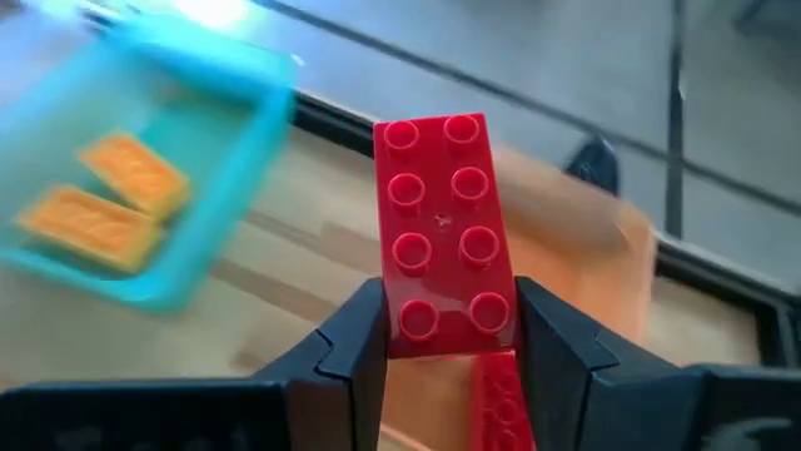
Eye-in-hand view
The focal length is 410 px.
Were the wrist camera rolled upside down about its lens axis, would the yellow-orange block at (104, 231) show up to the right or left of the red block at (448, 283)?
=> Right
When the yellow-orange block at (104, 231) is dragged toward the photo's centre, which side of it leads, left or right?
=> Right
If a robot cleared objects in order of distance from the camera, nearest first, would the yellow-orange block at (104, 231) be cleared before the red block at (448, 283)?
=> No
Consider two claims. First: the red block at (448, 283) is farther from the lens than the yellow-orange block at (104, 231). Second: the yellow-orange block at (104, 231) is farther from the lens than the red block at (448, 283). Which one is correct, the second claim or the first claim?
=> The second claim
